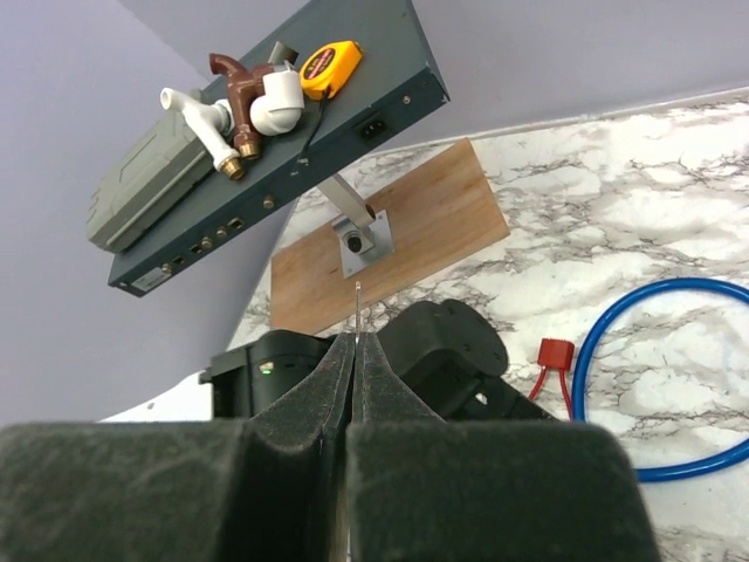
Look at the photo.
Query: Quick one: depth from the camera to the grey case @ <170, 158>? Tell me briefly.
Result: Its depth is about 0.487 metres.
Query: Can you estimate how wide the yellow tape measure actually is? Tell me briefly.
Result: Just about 0.065 metres.
